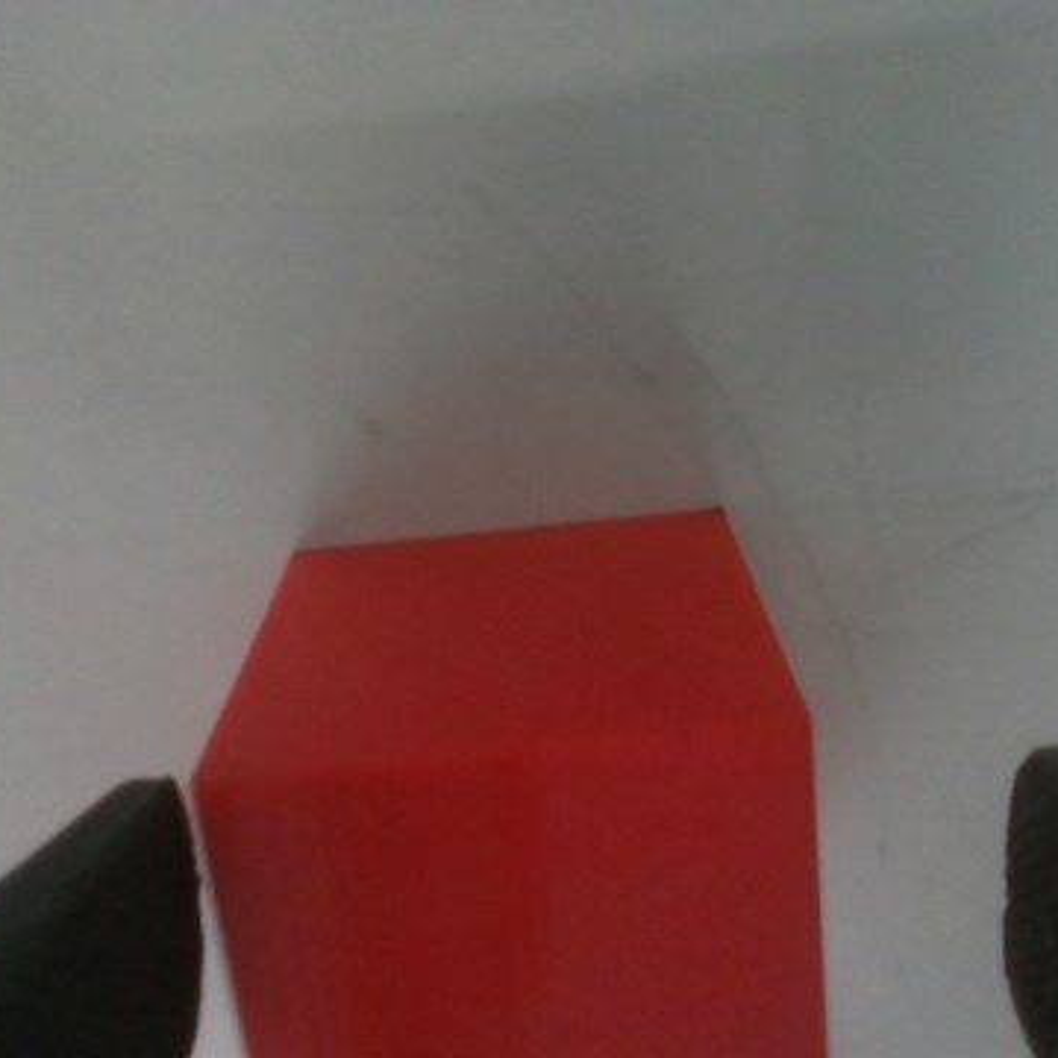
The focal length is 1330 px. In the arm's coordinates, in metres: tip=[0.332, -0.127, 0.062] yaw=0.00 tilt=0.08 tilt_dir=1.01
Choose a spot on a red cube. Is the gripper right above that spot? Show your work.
Red cube: pixel (512, 771)
Going straight down, the gripper lands at: (626, 855)
Gap right in the image ≈ -0.009 m
Gap up in the image ≈ 0.015 m
Image right, in the arm's axes = (cos(yaw), sin(yaw)) = (cos(0.00), sin(0.00)) = (1.000, 0.000)
Image up, in the arm's axes = (-sin(yaw), cos(yaw)) = (0.000, 1.000)
Move = gap right × image right + gap up × image up = -0.009 × (1.000, 0.000) + 0.015 × (0.000, 1.000) = (-0.009, 0.015) m
Target = tip + move = (0.332, -0.127) + (-0.009, 0.015) = (0.323, -0.112) m
Distance to move = √((-0.009)² + 0.015²) = 0.017 m
Lined up (within 0.02 m)? 0.017 < 0.02, so yes
